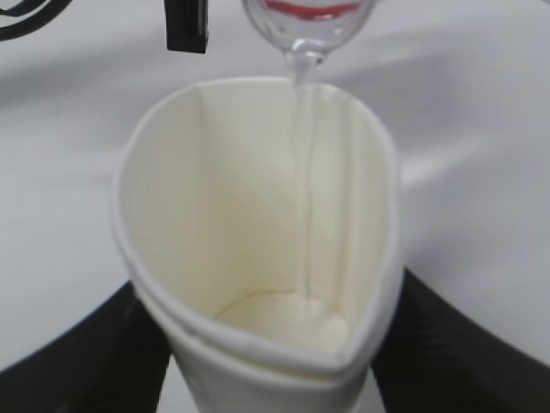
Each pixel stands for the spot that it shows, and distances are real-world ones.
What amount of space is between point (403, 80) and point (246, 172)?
0.237 m

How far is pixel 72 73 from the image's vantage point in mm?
382

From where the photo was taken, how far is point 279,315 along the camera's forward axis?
0.547 ft

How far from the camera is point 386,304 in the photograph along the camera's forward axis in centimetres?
10.0

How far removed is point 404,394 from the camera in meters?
0.092

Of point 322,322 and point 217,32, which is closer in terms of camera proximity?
point 322,322

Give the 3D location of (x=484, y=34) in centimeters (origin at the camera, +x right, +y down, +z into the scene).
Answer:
(17.4, -14.3, 36.6)

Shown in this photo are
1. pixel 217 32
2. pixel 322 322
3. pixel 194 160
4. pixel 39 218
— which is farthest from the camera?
pixel 217 32

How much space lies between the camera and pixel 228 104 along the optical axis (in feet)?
0.399

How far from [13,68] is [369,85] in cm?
31.7

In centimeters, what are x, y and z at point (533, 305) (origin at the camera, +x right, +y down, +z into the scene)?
(11.6, 4.4, 20.3)

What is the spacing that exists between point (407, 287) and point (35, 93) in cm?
36.8

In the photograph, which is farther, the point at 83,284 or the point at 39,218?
the point at 39,218

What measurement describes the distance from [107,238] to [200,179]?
14.3cm

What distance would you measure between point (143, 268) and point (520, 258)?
19.0 centimetres

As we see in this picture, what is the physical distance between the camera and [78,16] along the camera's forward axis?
1.529 ft

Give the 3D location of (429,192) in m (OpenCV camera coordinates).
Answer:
(0.088, -0.008, 0.253)

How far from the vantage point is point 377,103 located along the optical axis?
31.5 cm

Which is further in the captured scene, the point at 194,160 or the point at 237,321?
the point at 237,321

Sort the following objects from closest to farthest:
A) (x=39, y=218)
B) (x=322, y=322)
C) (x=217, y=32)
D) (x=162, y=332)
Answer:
(x=162, y=332) < (x=322, y=322) < (x=39, y=218) < (x=217, y=32)

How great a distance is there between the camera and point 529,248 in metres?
0.223

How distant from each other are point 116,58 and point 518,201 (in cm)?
34.0

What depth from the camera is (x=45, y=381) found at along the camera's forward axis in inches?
2.61
